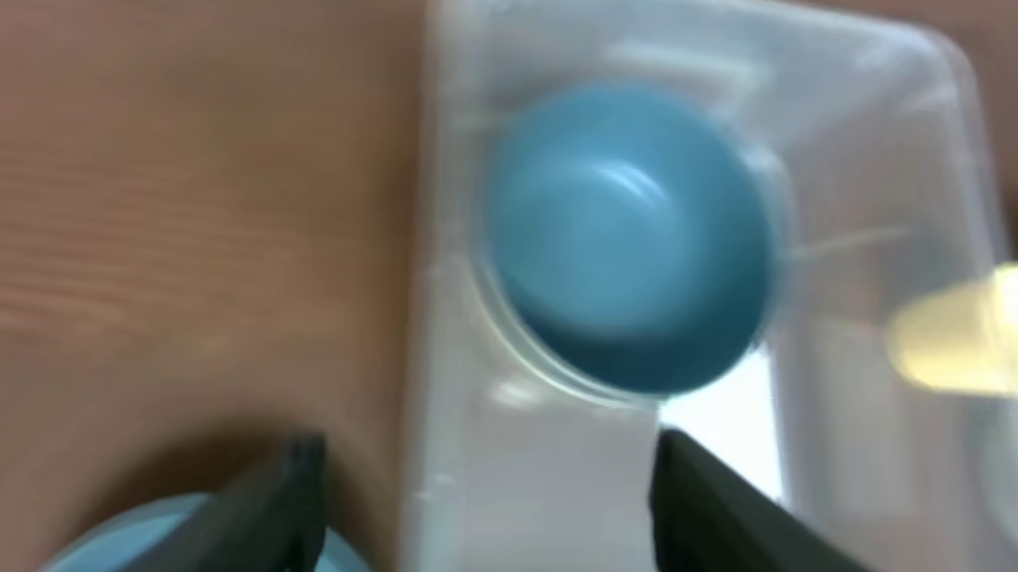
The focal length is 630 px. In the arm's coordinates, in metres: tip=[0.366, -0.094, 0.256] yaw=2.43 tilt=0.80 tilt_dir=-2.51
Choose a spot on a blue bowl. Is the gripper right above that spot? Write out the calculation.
Blue bowl: pixel (626, 220)
Spot straight below the gripper: (358, 449)
Error right in the picture ≈ 0.150 m
Error up in the picture ≈ 0.134 m
Picture right, in the arm's axes = (cos(yaw), sin(yaw)) = (cos(2.43), sin(2.43)) = (-0.757, 0.653)
Picture up, in the arm's axes = (-sin(yaw), cos(yaw)) = (-0.653, -0.757)
Move = error right × picture right + error up × picture up = 0.150 × (-0.757, 0.653) + 0.134 × (-0.653, -0.757) = (-0.201, -0.003) m
Target = tip + move = (0.366, -0.094) + (-0.201, -0.003) = (0.165, -0.097) m
Distance to move = √((-0.201)² + (-0.003)²) = 0.201 m
Lined up (within 0.02 m)? 0.201 ≥ 0.02, so no
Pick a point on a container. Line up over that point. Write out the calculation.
Container: pixel (836, 93)
Spot straight below the gripper: (358, 449)
Error right in the picture ≈ 0.259 m
Error up in the picture ≈ 0.201 m
Picture right, in the arm's axes = (cos(yaw), sin(yaw)) = (cos(2.43), sin(2.43)) = (-0.757, 0.653)
Picture up, in the arm's axes = (-sin(yaw), cos(yaw)) = (-0.653, -0.757)
Move = error right × picture right + error up × picture up = 0.259 × (-0.757, 0.653) + 0.201 × (-0.653, -0.757) = (-0.327, 0.017) m
Target = tip + move = (0.366, -0.094) + (-0.327, 0.017) = (0.039, -0.077) m
Distance to move = √((-0.327)² + 0.017²) = 0.327 m
Already lined up (within 0.02 m)? 0.327 ≥ 0.02, so no
